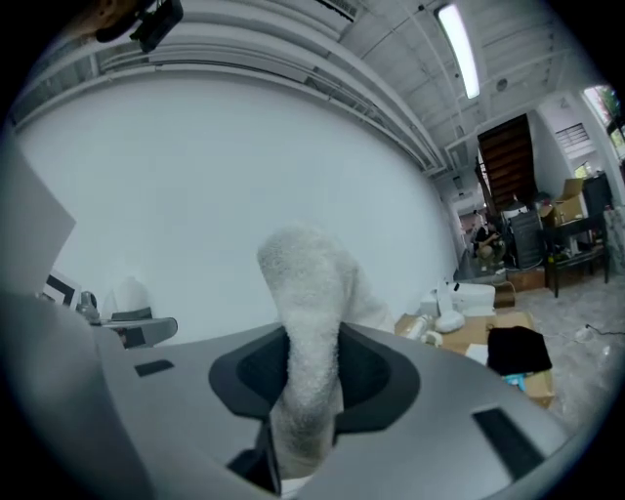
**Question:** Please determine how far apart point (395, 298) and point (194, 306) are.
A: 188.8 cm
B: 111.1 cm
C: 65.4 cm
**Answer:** B

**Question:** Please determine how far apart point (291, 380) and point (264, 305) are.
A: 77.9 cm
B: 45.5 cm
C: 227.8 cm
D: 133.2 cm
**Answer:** B

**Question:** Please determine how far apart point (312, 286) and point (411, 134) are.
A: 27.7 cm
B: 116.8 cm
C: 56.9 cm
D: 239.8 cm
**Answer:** D

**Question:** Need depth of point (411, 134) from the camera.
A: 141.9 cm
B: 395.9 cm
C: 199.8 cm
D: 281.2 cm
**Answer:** A

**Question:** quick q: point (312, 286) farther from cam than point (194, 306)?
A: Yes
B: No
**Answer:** B

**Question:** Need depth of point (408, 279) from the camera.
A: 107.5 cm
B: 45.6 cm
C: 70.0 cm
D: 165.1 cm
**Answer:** A

